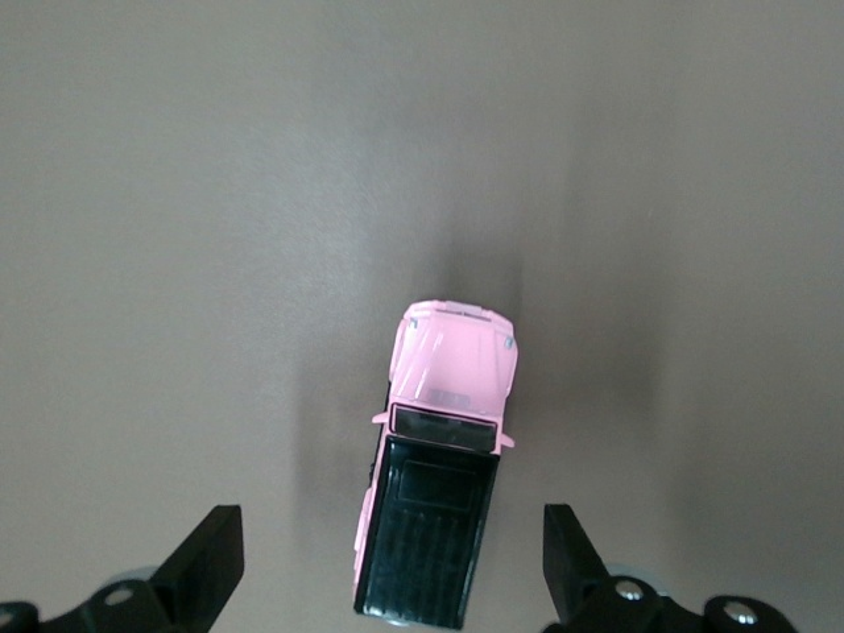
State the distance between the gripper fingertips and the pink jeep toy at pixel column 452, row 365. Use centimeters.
6.2 cm

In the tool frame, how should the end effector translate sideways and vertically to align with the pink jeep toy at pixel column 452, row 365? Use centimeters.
right by 2.1 cm / up by 4.2 cm

